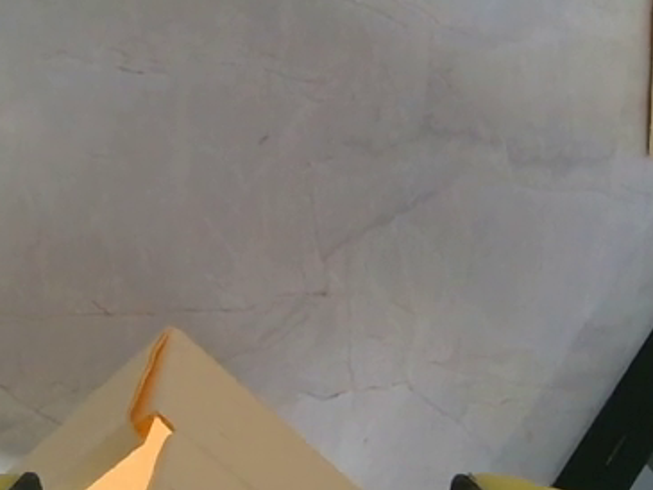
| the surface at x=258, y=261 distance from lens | 264 millimetres. |
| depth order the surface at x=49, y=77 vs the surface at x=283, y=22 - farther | The surface at x=283, y=22. |
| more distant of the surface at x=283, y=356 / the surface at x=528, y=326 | The surface at x=528, y=326. |
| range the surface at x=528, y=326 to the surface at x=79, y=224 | 274 millimetres. |
